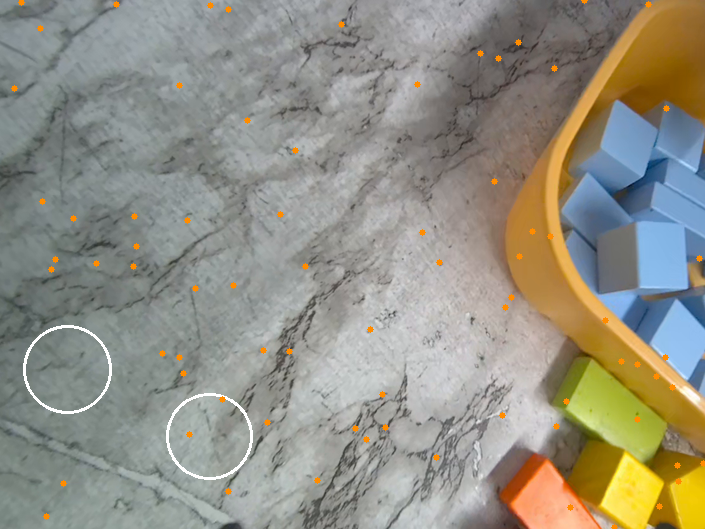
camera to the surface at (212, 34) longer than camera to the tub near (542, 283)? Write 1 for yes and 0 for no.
1
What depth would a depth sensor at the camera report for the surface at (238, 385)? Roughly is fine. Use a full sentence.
The z-distance from the camera to the surface at (238, 385) is 19 centimetres.
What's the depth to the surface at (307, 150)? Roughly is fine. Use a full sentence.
Measured from the camera, the surface at (307, 150) is 21 centimetres away.
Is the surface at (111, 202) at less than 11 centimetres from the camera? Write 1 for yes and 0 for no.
0
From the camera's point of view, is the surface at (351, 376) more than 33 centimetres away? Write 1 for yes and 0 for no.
0
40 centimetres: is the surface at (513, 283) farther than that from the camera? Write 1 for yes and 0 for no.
0
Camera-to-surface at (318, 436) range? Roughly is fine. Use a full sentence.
The distance from the camera to the surface at (318, 436) comes out to 19 centimetres.
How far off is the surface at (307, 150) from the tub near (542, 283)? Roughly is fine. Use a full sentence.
As the crow flies, the tub near (542, 283) to the surface at (307, 150) is 12 centimetres.
